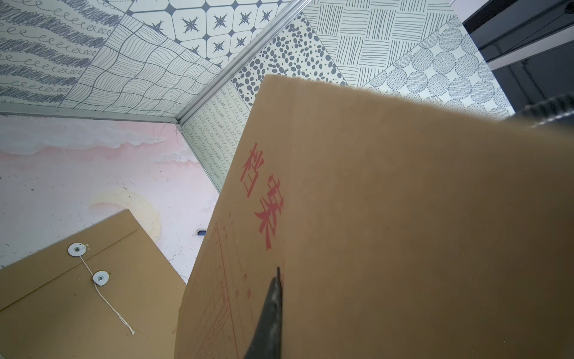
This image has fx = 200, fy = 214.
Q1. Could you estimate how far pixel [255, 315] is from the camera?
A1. About 9.6 centimetres.

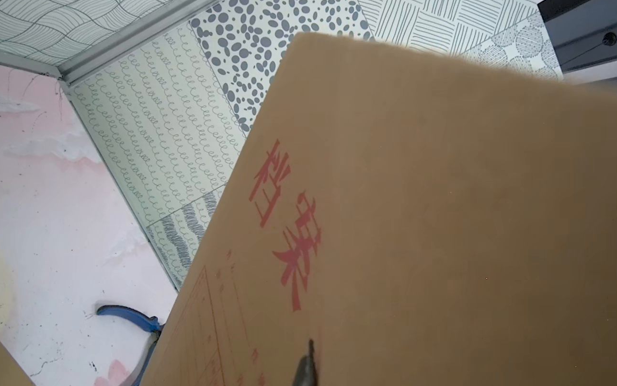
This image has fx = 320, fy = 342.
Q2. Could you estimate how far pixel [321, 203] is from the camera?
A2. About 10.1 centimetres.

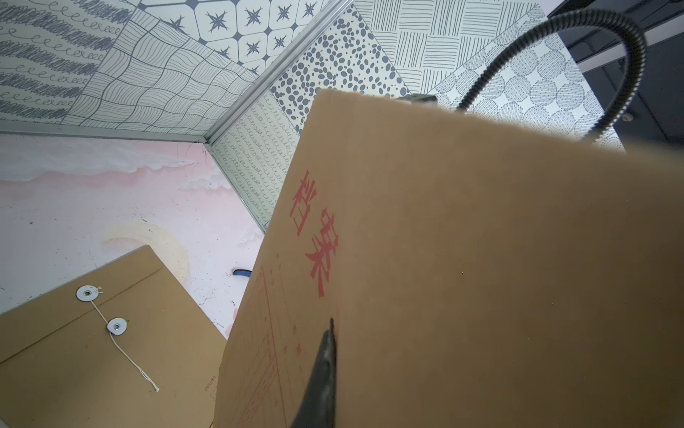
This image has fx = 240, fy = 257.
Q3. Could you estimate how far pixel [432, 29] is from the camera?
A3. About 64.6 centimetres.

